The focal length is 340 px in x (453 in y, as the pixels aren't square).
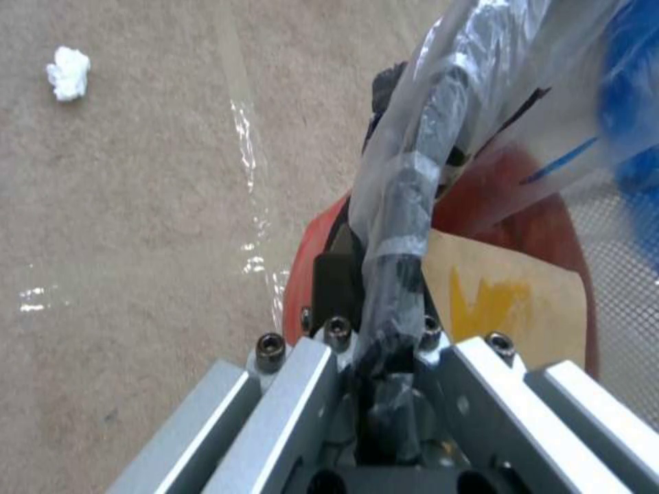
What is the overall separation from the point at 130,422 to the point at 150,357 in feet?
0.19

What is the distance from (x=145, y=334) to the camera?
0.41 metres

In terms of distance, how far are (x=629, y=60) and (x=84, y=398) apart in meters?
0.49

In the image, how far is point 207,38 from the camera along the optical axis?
2.049ft

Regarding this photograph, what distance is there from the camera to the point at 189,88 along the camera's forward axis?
0.57m

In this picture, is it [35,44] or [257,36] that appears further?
[257,36]

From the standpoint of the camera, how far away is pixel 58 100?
0.46 meters

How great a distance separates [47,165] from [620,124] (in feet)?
1.86

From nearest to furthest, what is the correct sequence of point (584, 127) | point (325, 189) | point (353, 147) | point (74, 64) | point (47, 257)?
1. point (584, 127)
2. point (47, 257)
3. point (74, 64)
4. point (325, 189)
5. point (353, 147)

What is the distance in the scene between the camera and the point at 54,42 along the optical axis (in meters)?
0.49

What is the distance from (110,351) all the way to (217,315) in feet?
0.42

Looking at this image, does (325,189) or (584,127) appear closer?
(584,127)

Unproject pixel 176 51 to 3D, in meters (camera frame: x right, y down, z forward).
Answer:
(-0.267, -0.251, 0.581)

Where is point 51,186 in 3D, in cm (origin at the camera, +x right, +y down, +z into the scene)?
(-35.3, -5.4, 42.2)

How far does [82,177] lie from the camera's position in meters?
0.44

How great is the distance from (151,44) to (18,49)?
172mm

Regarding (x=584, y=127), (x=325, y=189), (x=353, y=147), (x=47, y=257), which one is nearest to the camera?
(x=584, y=127)

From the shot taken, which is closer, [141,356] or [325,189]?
[141,356]

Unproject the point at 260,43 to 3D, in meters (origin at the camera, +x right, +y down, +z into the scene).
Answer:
(-0.141, -0.306, 0.682)

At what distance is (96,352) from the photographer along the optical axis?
0.39m

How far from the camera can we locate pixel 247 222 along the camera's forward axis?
53.0 centimetres

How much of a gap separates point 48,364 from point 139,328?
0.293ft

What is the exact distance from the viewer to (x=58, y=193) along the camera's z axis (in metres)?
0.42
